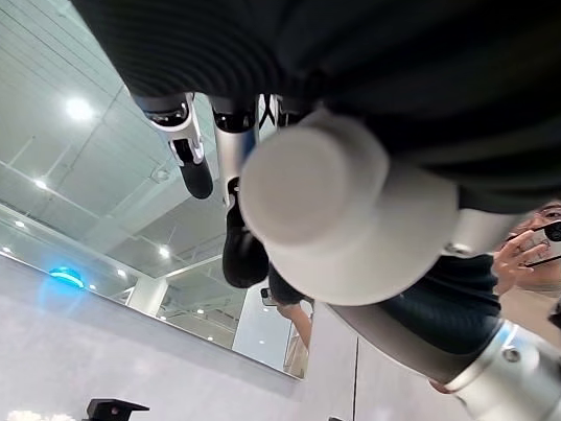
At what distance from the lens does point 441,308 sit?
0.465 ft

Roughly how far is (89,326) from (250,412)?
0.344 m

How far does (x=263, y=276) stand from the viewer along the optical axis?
131 millimetres

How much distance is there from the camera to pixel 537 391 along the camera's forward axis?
0.137m

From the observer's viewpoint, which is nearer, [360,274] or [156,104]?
[360,274]

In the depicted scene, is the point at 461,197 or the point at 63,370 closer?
the point at 461,197

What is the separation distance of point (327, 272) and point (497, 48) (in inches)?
2.00

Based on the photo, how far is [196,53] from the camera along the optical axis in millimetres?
66

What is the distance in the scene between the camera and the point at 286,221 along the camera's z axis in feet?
0.226

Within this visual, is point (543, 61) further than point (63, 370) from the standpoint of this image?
No

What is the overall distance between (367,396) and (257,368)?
1.270 ft

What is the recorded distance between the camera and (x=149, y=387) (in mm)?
487

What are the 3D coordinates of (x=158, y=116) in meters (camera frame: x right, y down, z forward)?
(-0.039, -0.030, 0.107)

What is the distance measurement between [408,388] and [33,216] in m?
1.090

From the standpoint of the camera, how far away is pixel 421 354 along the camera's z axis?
5.57 inches

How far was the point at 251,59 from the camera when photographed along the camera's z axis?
0.065 meters

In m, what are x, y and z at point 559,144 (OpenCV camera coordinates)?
(0.043, -0.010, 0.052)

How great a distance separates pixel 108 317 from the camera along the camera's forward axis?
48.3 cm

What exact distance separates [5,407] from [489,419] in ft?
1.625

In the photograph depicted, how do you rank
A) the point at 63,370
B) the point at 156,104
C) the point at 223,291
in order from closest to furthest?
the point at 156,104, the point at 63,370, the point at 223,291

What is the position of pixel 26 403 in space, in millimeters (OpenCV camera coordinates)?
(-313, 238, 375)

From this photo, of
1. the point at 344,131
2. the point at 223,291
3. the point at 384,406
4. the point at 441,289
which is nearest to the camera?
the point at 344,131

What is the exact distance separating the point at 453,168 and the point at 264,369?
0.698 m
